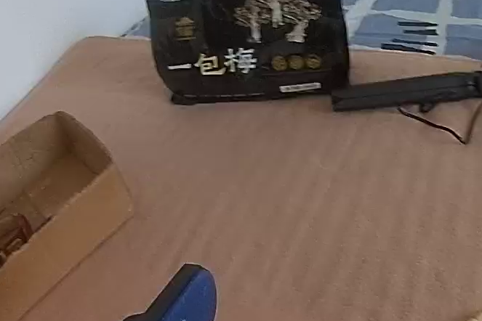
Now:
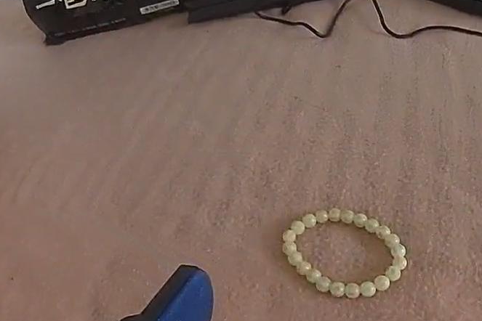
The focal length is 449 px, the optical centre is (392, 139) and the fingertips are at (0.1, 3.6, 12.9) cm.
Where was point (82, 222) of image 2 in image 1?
[264, 304]
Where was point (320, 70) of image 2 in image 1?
[468, 178]
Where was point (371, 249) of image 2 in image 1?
out of view
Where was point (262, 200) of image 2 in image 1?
[439, 299]
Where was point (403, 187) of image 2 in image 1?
out of view
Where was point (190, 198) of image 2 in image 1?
[374, 293]
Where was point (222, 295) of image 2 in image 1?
out of view
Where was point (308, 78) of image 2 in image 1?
[459, 184]
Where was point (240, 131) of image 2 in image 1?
[408, 233]
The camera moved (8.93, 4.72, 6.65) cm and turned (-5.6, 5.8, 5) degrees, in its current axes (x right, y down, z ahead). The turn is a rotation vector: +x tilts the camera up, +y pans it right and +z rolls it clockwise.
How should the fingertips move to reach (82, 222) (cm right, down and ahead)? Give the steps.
Same point in image 1: (264, 304)
Lens distortion: too large to triangulate
Estimated depth ≈ 24.4 cm
Right of the camera ≈ -20.8 cm
Down from the camera ≈ 5.5 cm
From the fingertips = (right, down, depth) − fingertips = (-20.8, 5.5, 24.4) − (0.1, 3.6, 12.9) = (-20.9, 1.9, 11.5) cm
Between the fingers? no
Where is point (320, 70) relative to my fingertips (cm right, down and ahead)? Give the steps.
Same point in image 1: (468, 178)
Lens distortion: small
Without the rotation = (468, 178) rotated by (5.6, -5.8, -5) degrees = (423, 129)
Disparity in x = 423 − 320 = 103 px
Pixels from centre = 423 − 392 = 31 px
Depth = (focal length × move right − pixels from centre × move ahead) ÷ disparity = (449 × 8.93 − 31 × 6.65) ÷ 103 = (4009.57 − 206.15) ÷ 103 = 3803.42 ÷ 103 = 36.9 cm
Right of the camera ≈ -6.0 cm
Down from the camera ≈ -5.8 cm
From the fingertips = (right, down, depth) − fingertips = (-6.0, -5.8, 36.9) − (0.1, 3.6, 12.9) = (-6.1, -9.4, 24.0) cm
Between the fingers? no
